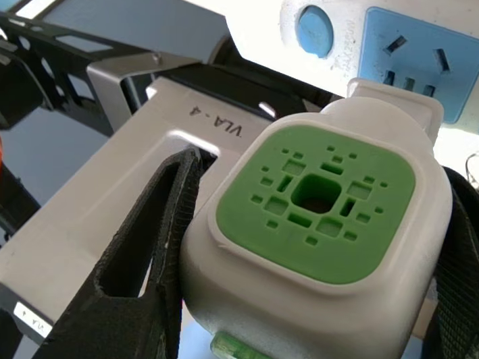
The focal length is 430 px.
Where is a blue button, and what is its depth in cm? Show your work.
Pixel: (313, 25)
Edges: (297, 23), (333, 38)
Apparent size = √((333 - 297)² + (38 - 23)²) = 39 px
True size ≈ 1.4 cm
Depth = focal length · true size / apparent size = 430 · 1.4 / 39 = 15.4 cm
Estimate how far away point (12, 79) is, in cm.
57.8
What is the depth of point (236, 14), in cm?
16.6
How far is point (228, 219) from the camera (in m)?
0.090
